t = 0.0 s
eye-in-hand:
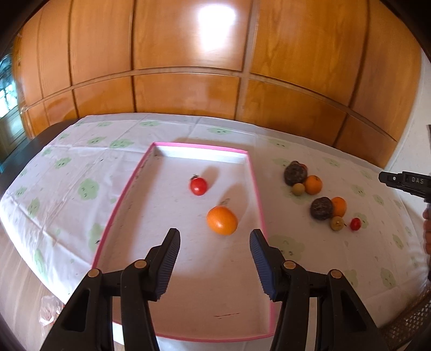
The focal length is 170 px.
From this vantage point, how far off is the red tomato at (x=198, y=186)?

Around 0.244 m.

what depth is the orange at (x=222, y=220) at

Roughly 0.194 m.

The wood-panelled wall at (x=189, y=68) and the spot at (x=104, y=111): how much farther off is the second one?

I'd say 0.122 m.

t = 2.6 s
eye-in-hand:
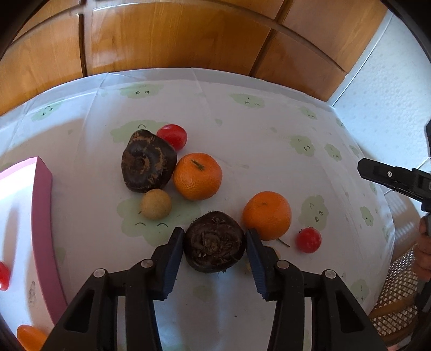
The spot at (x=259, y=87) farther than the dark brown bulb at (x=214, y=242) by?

0.202 m more distance.

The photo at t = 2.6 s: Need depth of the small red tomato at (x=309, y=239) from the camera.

The depth is 0.135 m.

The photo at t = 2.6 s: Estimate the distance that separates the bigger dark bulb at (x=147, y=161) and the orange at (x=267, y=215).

0.100 m

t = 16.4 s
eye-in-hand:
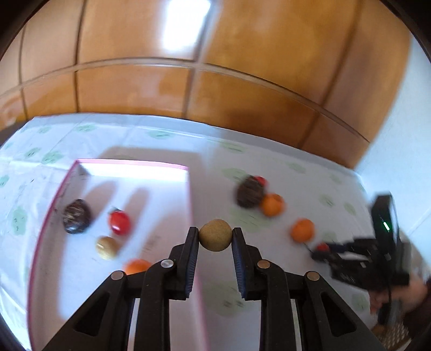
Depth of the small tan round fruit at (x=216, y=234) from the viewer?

Its depth is about 0.110 m.

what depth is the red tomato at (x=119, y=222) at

It's roughly 0.163 m from the lens.

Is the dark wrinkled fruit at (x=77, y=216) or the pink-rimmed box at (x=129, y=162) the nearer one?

The dark wrinkled fruit.

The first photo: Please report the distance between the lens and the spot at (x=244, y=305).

0.148 m, roughly.

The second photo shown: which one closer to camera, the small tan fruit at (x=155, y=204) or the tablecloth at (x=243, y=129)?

The small tan fruit is in front.

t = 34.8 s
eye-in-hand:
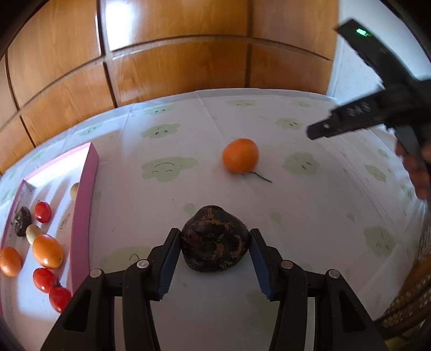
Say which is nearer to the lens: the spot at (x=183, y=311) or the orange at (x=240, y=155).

I'd say the spot at (x=183, y=311).

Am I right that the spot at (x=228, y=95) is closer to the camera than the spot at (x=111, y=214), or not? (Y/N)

N

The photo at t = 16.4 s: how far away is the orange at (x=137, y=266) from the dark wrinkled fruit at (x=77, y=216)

It's about 0.099 m.

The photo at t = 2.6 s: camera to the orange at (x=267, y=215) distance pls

Around 0.120 m.

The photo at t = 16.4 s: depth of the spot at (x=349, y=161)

It's about 0.547 m away.

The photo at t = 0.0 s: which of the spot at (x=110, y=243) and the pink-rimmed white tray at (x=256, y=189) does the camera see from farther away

The pink-rimmed white tray at (x=256, y=189), I'd say.

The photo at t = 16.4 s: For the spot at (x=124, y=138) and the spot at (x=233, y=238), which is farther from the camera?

That would be the spot at (x=124, y=138).

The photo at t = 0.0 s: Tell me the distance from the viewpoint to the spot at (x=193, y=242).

Around 0.200 m.

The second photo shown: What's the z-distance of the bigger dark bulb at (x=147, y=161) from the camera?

Its depth is about 0.119 m.

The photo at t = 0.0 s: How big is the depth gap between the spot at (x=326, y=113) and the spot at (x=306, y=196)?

Approximately 0.136 m.

